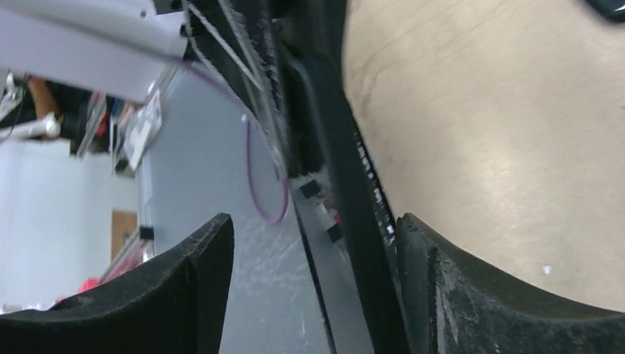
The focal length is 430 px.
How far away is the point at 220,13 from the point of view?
0.161 metres

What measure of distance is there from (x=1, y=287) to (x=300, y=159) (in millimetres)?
2685

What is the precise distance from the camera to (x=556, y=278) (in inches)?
10.58

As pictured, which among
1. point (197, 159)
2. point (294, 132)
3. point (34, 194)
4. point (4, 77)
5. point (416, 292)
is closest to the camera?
point (416, 292)

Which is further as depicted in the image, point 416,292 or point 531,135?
point 531,135

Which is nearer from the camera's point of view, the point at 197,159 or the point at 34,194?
the point at 197,159

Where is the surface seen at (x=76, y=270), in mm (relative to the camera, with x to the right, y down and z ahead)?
(-1351, 535, 2465)

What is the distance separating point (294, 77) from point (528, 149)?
0.218 meters

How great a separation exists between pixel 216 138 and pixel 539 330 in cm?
64.6

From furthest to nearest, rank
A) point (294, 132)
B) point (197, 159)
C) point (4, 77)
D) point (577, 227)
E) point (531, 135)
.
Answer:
point (4, 77)
point (197, 159)
point (531, 135)
point (577, 227)
point (294, 132)

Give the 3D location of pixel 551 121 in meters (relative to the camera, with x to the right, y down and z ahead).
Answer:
(0.162, -0.038, 0.286)

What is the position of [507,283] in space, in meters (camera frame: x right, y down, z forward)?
(0.040, 0.021, 0.086)

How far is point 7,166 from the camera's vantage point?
2.501m

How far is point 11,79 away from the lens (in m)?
1.052

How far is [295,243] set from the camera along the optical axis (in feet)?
1.546

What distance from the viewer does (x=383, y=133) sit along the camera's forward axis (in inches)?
16.02

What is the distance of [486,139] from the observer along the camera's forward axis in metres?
0.322

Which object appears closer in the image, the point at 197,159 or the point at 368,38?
the point at 368,38

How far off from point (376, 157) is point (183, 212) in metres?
0.423

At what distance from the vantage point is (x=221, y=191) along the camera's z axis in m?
0.625

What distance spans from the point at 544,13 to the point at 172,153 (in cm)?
66.6

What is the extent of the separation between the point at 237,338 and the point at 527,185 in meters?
0.394

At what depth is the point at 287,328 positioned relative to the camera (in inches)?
18.07
